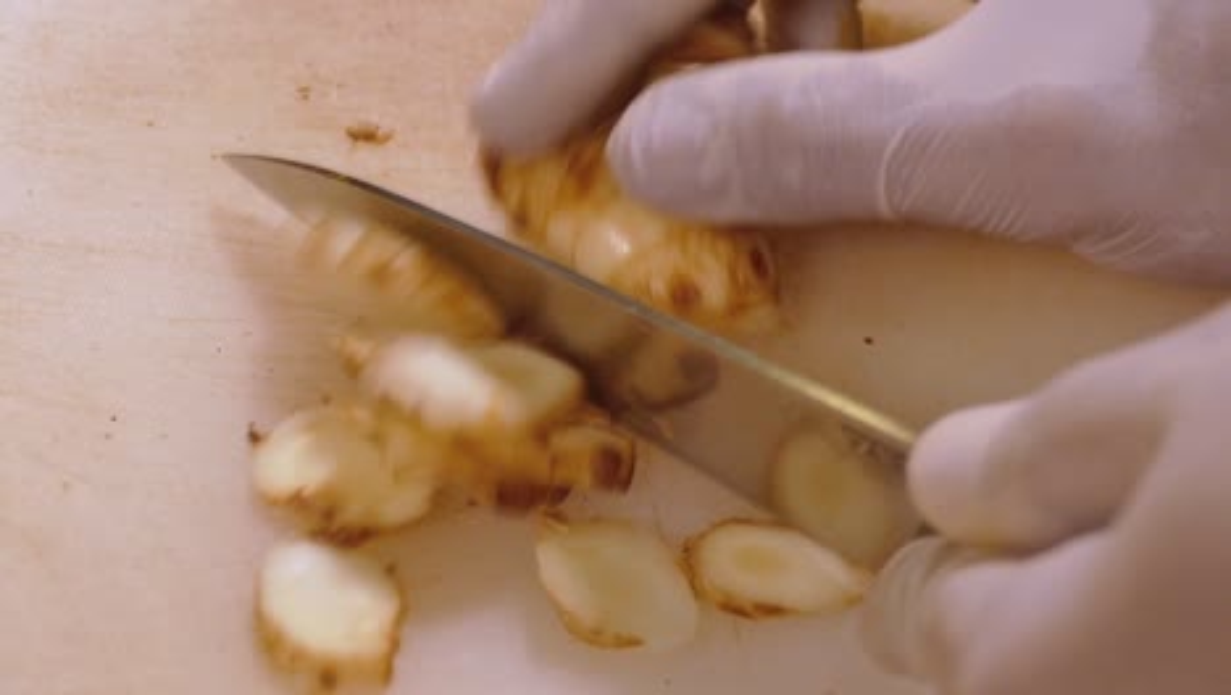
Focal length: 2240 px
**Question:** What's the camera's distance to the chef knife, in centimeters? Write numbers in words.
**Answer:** Forty-seven centimetres.

